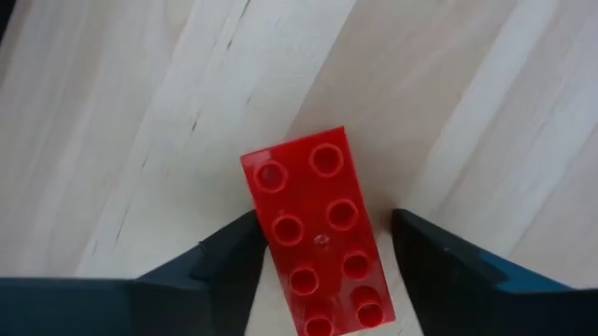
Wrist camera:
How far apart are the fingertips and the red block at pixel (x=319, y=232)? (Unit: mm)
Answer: approximately 24 mm
